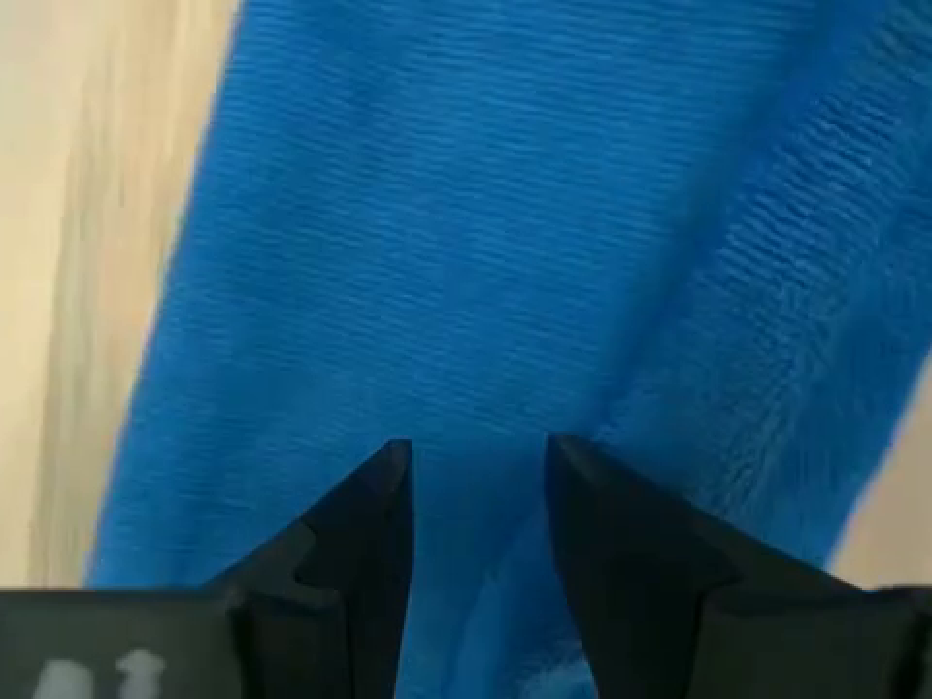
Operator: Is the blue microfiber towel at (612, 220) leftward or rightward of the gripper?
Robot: Right.
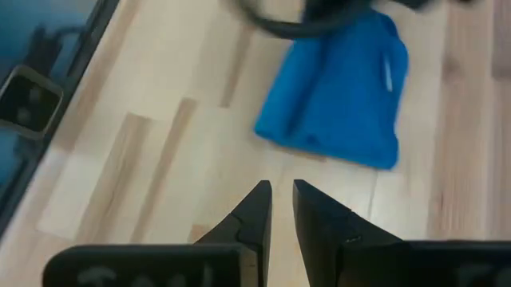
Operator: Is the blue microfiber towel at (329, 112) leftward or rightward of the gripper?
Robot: Right.
